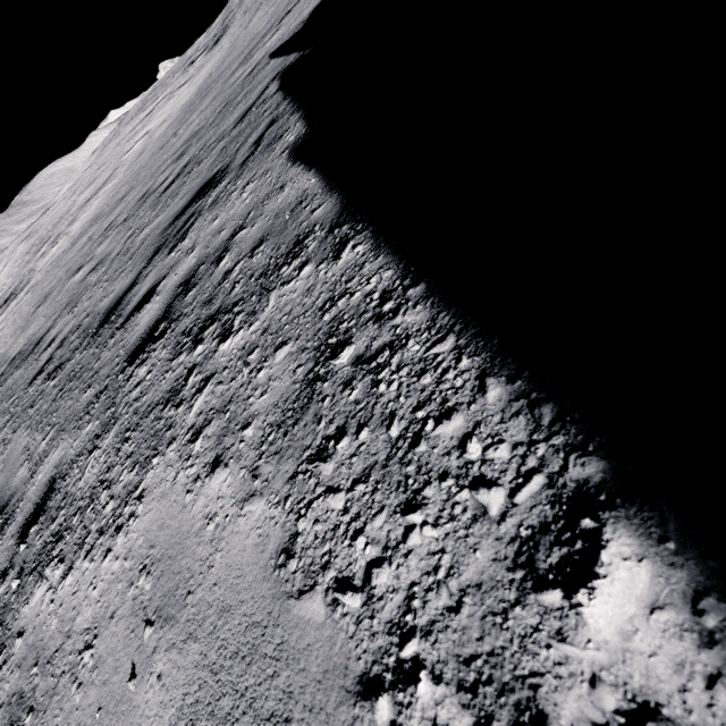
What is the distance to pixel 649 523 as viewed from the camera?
1.77 feet

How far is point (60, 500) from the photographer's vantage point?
7.24ft

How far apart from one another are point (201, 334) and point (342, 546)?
5.49 ft

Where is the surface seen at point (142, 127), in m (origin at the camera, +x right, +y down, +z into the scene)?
(-12.57, -13.41, 20.69)

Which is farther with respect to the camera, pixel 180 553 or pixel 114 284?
pixel 114 284

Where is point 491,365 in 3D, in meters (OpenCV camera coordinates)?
(0.30, 0.01, 0.83)

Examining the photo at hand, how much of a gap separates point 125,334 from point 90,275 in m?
5.26

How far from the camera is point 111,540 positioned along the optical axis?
156 cm

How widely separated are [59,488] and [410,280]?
2625 millimetres

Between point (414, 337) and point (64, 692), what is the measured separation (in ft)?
5.68

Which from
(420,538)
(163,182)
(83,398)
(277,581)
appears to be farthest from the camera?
(163,182)

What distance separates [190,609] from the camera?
1.06 m

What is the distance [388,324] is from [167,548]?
1.10 metres

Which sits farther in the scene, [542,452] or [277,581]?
[277,581]

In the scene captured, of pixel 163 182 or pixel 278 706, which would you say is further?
pixel 163 182

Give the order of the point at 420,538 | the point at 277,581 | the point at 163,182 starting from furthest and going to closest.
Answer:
the point at 163,182 > the point at 277,581 > the point at 420,538

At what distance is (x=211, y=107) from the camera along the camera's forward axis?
9.74 meters

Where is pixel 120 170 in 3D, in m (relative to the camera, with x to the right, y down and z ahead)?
(-11.62, -9.23, 17.42)

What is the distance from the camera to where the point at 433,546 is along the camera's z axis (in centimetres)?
71

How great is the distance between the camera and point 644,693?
464 millimetres

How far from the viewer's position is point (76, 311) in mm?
6219

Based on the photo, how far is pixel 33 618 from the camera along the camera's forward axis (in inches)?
66.9

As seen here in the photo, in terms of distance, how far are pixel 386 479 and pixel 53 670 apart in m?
1.61
